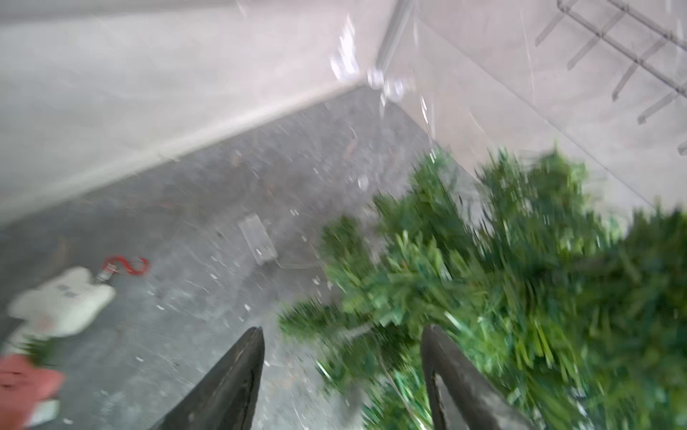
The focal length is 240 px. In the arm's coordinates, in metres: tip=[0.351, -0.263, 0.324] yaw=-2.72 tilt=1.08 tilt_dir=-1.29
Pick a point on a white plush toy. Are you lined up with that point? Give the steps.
White plush toy: at (58, 308)
Going straight down, the gripper lands at: (289, 369)
Error right in the picture: about -0.275 m
Error up in the picture: about 0.054 m
Picture right, in the arm's axes = (cos(yaw), sin(yaw)) = (cos(-2.72), sin(-2.72)) = (-0.912, -0.409)
Picture up, in the arm's axes = (-sin(yaw), cos(yaw)) = (0.409, -0.912)
Move = error right * picture right + error up * picture up = -0.275 * (-0.912, -0.409) + 0.054 * (0.409, -0.912) = (0.273, 0.063) m
Goal = tip + move = (0.351, -0.263) + (0.273, 0.063) = (0.624, -0.200) m
Length of the move = sqrt(0.273^2 + 0.063^2) = 0.280 m
Lined up (within 0.02 m)? 0.280 >= 0.02, so no
